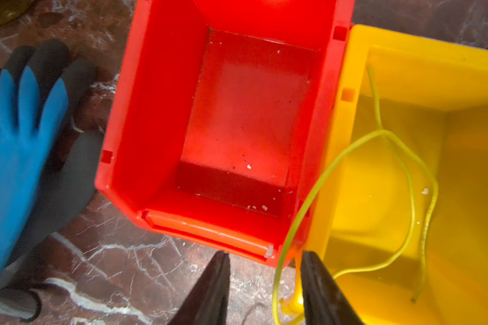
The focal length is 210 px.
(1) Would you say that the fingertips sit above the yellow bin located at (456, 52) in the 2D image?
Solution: No.
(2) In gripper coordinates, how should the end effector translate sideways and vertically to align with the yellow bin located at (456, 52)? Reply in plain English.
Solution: The in-plane displacement from the gripper axis to the yellow bin located at (456, 52) amounts to 96 millimeters right and 77 millimeters up.
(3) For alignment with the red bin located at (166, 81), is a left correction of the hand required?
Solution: Yes.
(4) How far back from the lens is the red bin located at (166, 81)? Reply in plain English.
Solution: The red bin located at (166, 81) sits about 150 millimeters away.
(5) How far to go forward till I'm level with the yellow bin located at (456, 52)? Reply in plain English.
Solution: About 51 millimeters, forward only.
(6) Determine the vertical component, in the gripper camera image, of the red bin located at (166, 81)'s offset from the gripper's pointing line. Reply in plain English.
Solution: Around 56 millimeters up, I think.
